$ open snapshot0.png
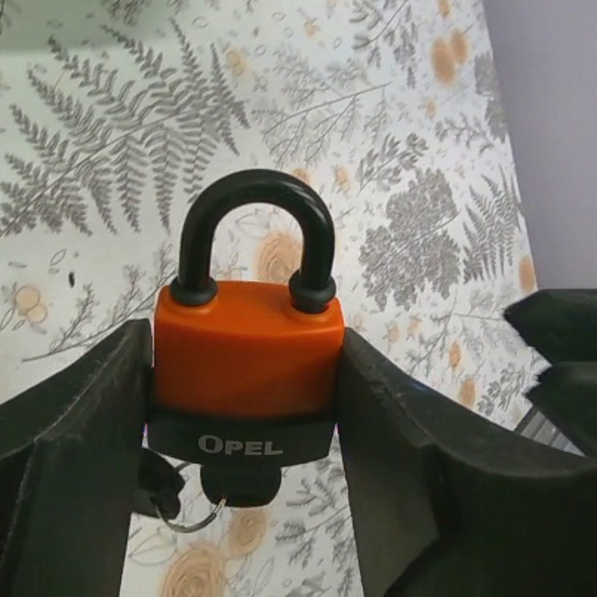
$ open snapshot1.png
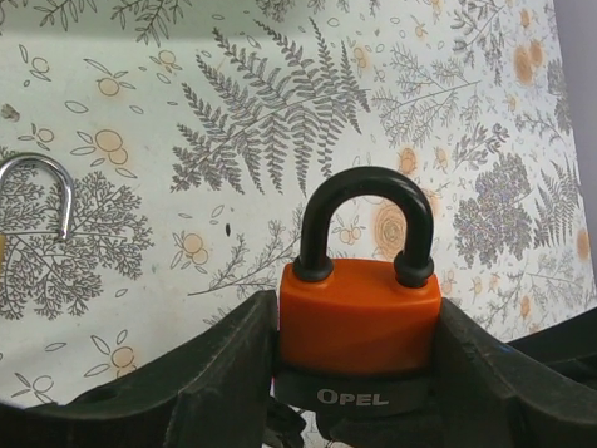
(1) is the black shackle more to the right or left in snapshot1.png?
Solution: Right.
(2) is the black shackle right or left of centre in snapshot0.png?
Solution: Left.
